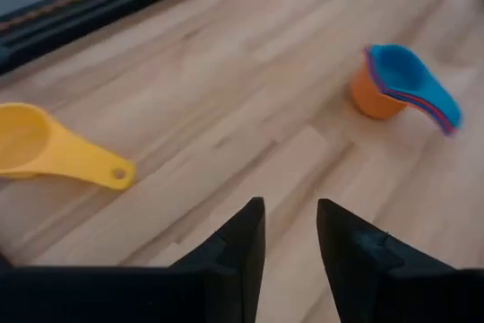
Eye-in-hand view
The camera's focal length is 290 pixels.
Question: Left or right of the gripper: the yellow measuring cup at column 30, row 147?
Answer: left

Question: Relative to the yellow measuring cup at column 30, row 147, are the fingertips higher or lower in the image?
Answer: lower

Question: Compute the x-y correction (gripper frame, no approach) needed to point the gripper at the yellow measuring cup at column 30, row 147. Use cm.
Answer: left 23.5, down 2.2

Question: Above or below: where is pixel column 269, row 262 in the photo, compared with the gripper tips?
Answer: below

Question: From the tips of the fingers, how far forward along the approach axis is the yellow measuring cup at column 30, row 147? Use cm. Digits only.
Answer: 16.2

